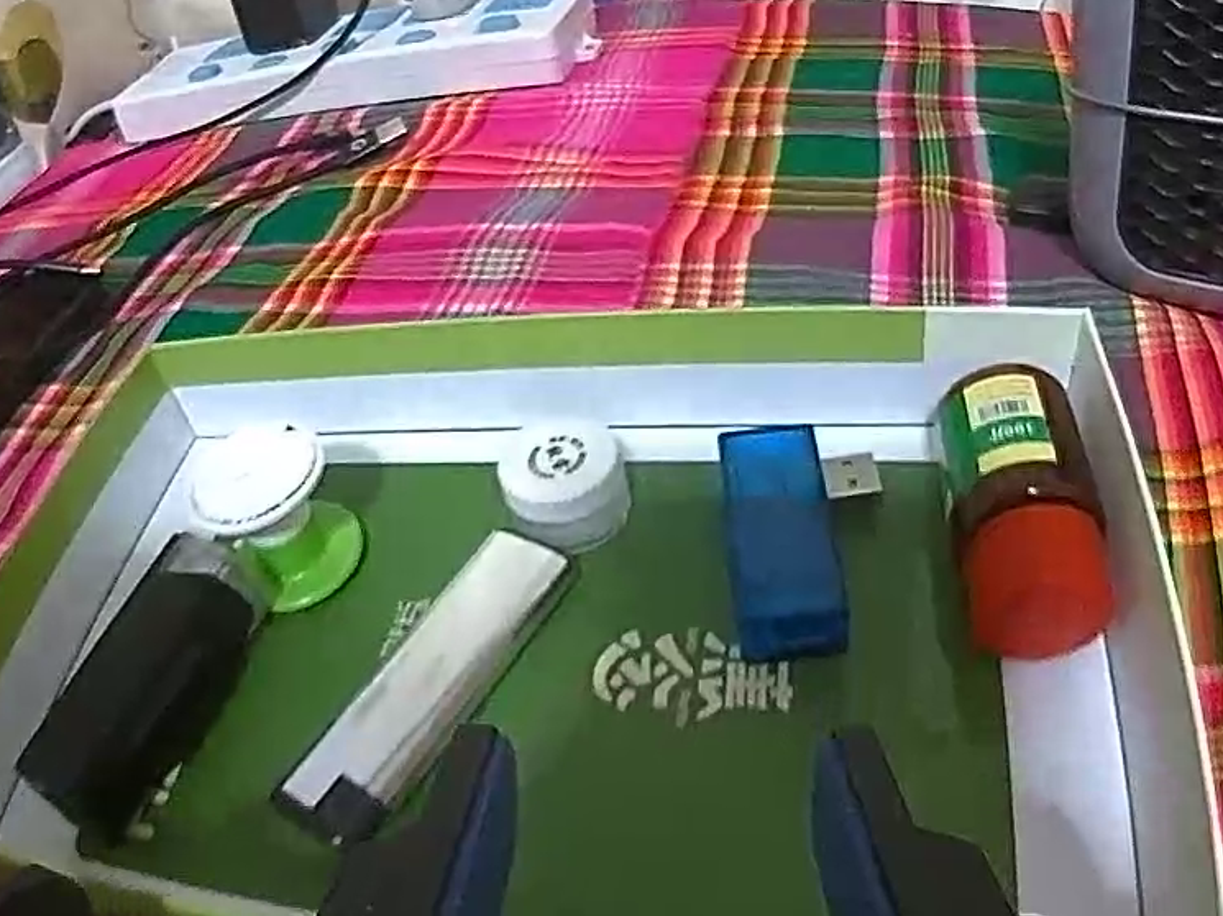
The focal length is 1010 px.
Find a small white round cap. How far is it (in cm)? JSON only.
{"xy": [560, 475], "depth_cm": 21.5}
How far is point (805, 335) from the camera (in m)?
0.22
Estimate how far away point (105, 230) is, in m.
0.38
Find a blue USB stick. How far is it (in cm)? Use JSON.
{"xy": [782, 540], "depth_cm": 19.9}
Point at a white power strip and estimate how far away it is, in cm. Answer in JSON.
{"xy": [368, 48], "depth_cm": 42.6}
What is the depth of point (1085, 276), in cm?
26.8
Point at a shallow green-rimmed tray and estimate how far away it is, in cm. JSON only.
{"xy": [598, 348], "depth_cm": 23.3}
